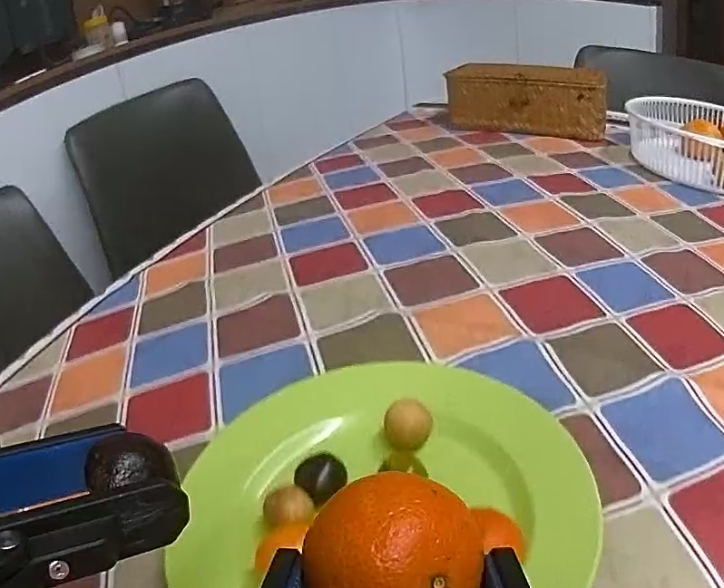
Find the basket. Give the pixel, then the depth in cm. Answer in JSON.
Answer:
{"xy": [659, 150], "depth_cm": 65.7}

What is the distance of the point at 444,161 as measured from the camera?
0.752 metres

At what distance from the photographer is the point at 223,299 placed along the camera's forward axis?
50.1 centimetres

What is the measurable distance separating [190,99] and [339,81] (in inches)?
25.35

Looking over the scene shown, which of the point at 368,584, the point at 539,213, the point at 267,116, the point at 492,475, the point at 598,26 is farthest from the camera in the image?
the point at 598,26

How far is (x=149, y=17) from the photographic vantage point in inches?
58.07

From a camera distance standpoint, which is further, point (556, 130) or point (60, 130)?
point (60, 130)

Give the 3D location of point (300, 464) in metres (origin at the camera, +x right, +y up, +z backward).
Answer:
(-0.033, -0.088, -0.281)

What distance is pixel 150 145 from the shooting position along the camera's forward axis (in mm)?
1051

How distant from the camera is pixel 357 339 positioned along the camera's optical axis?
41.4cm

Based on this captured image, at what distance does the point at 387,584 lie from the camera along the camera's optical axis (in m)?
0.096

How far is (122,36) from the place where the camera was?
1.339 meters

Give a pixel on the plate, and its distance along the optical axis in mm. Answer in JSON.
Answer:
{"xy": [532, 450], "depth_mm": 278}

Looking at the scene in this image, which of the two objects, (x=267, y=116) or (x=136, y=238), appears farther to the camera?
(x=267, y=116)

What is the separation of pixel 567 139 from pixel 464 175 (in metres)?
0.243

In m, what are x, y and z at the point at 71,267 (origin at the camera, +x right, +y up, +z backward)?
(-0.479, 0.064, -0.843)

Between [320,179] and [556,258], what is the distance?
37.1 centimetres

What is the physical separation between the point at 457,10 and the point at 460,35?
0.096m

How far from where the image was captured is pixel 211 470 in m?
0.295
